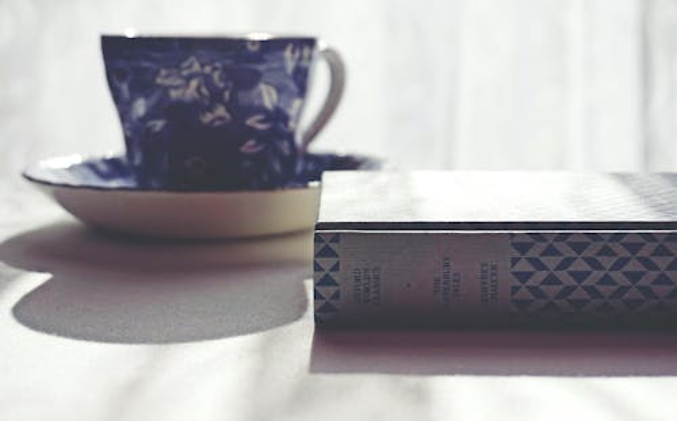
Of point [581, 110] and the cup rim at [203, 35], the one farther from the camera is point [581, 110].
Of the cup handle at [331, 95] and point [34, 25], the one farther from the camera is point [34, 25].
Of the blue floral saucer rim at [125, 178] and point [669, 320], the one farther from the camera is the blue floral saucer rim at [125, 178].
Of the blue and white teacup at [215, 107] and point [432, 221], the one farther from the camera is the blue and white teacup at [215, 107].
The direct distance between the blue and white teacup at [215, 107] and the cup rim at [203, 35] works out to 1.1 inches.
